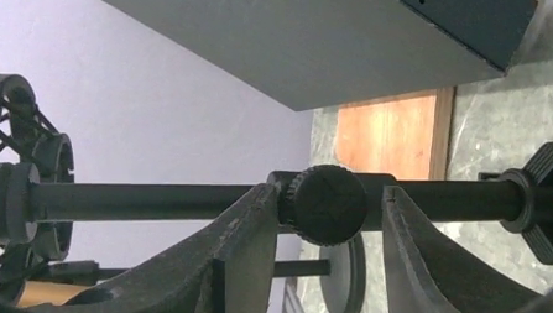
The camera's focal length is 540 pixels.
camera distance: point (132, 126) less than point (448, 271)?
=> no
I want to know how far point (193, 175) is from the camera.
=> 0.764 m
Farther one, point (497, 48) or point (4, 35)?
=> point (4, 35)
Tell me how far it is between point (546, 274) and point (448, 271).
=> 0.218 m
More than 0.5 m between the camera and point (401, 58)?
=> no
Work out how far point (546, 274) is from the camera's viewpoint.
=> 0.264 m
How long would a straight line from point (497, 48) to point (4, 35) be?
=> 0.616 m
how far between point (193, 175) and point (401, 58)
=> 0.503 m
